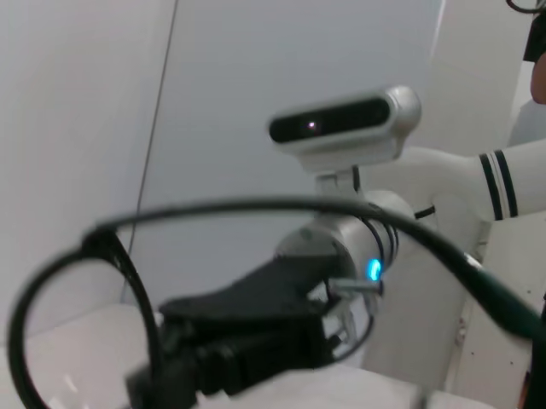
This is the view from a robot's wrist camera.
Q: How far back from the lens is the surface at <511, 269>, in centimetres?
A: 170.1 centimetres
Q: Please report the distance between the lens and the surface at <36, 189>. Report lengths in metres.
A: 0.577 metres
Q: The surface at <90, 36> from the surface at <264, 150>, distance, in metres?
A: 0.286 metres
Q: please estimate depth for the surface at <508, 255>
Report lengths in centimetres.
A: 170.0 centimetres
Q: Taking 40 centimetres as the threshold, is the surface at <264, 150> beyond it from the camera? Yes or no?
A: Yes
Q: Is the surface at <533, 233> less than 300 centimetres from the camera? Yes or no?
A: Yes
